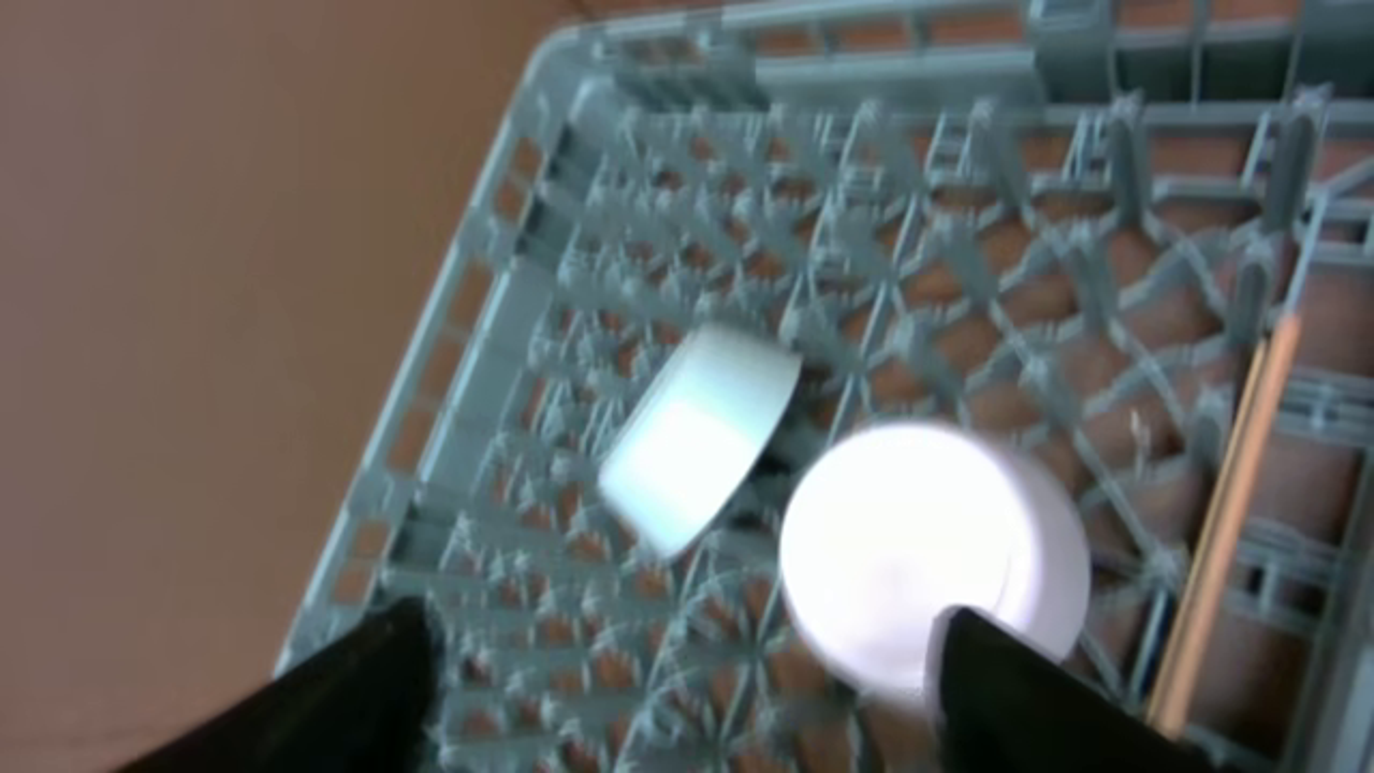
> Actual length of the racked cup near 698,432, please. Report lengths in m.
Roughly 0.11 meters at its longest.
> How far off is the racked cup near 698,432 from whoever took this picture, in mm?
Around 305 millimeters.
